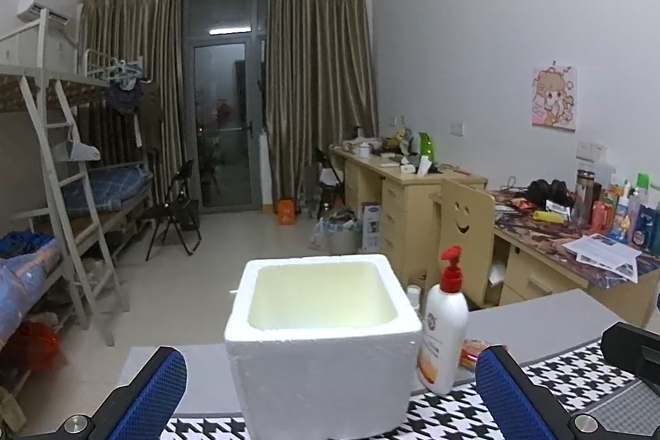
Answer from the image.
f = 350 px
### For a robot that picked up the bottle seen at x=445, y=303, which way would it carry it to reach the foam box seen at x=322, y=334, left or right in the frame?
left

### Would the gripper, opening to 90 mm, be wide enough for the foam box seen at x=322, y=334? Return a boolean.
False

